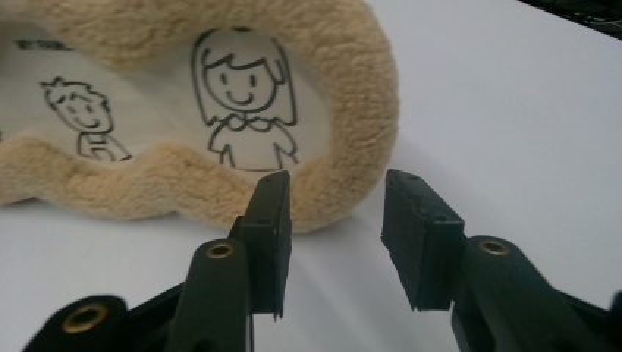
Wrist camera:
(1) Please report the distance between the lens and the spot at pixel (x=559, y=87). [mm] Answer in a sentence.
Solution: From the viewpoint of this photo, the spot at pixel (x=559, y=87) is 232 millimetres away.
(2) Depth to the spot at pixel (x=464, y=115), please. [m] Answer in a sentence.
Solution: From the viewpoint of this photo, the spot at pixel (x=464, y=115) is 0.220 metres away.
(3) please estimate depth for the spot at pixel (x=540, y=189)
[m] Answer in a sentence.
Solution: Looking through the camera, the spot at pixel (x=540, y=189) is about 0.185 metres away.
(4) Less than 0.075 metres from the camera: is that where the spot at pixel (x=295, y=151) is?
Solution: no
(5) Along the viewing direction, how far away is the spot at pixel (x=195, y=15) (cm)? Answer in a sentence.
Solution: The range from the camera to the spot at pixel (x=195, y=15) is 11.2 centimetres.
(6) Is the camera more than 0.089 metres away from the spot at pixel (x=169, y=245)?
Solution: yes
